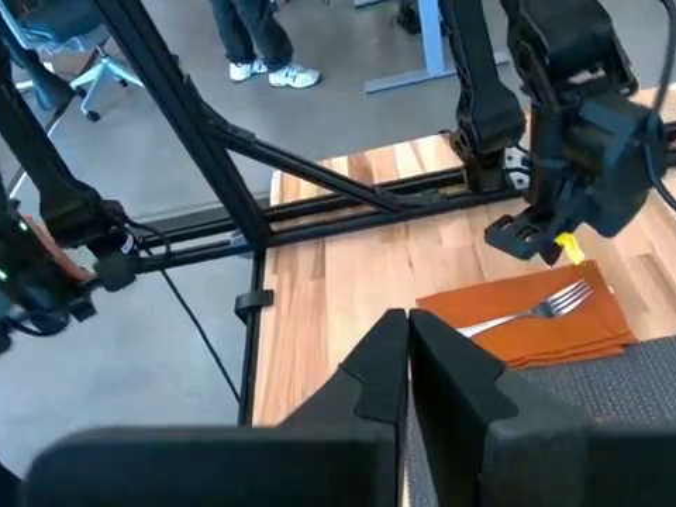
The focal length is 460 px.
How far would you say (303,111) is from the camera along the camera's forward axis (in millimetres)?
2345

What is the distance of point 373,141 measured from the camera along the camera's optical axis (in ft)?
6.721

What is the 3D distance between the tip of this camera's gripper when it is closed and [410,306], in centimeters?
51.0

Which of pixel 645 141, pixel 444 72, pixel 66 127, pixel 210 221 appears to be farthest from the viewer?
pixel 66 127

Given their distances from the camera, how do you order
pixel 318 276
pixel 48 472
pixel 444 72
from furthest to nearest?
pixel 444 72 → pixel 318 276 → pixel 48 472

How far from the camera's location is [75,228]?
2.274 feet

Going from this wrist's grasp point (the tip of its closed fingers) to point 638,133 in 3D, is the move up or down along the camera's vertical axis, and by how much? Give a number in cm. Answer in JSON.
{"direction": "up", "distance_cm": 11.2}

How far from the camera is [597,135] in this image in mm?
361

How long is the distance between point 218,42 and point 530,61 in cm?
319.8

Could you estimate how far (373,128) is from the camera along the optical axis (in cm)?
211.1

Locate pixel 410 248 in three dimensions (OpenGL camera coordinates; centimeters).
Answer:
(10.8, 0.7, -67.1)

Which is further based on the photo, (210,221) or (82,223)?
(210,221)

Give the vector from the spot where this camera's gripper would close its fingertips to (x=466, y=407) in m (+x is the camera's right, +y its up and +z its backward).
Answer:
(0.001, -0.004, 0.044)

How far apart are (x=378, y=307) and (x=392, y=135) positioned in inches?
61.00

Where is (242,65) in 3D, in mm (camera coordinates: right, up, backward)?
(-542, 1083, -2663)

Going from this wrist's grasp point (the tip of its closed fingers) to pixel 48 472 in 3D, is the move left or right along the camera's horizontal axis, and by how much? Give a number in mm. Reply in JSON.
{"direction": "left", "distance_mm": 39}

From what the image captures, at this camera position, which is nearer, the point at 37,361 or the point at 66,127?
the point at 37,361

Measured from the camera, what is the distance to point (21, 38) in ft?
9.155

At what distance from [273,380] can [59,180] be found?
0.414 meters

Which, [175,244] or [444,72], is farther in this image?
[444,72]

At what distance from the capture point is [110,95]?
10.286 ft

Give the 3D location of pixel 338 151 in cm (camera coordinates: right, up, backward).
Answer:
(0.7, 46.1, -206.9)

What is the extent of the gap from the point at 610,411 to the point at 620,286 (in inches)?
6.44

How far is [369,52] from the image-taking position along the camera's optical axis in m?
2.572

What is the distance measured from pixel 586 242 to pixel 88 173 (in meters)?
2.637

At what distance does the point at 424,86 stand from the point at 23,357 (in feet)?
6.807

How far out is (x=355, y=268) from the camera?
67.6 cm
